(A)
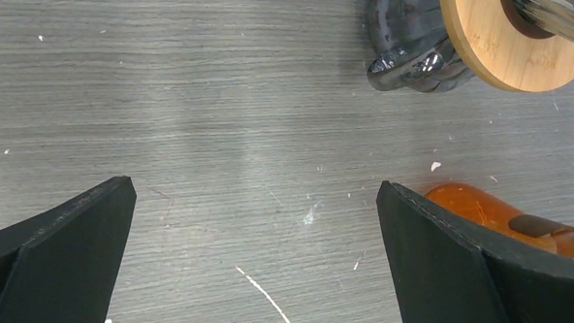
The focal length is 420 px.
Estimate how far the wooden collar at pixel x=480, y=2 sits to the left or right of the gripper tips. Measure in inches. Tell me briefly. Estimate: 4.7 inches right.
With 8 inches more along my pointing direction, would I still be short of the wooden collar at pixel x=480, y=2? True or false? False
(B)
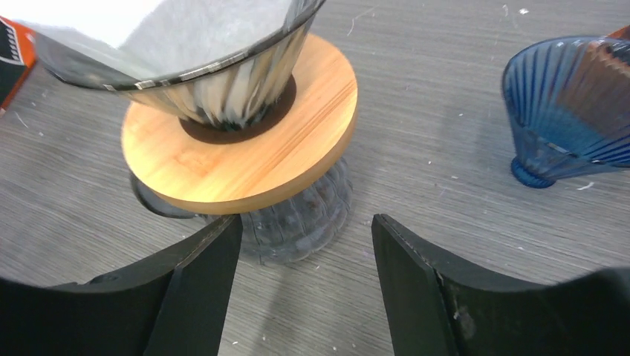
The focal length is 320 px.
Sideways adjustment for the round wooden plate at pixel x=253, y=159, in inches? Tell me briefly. Probably 0.9 inches left.
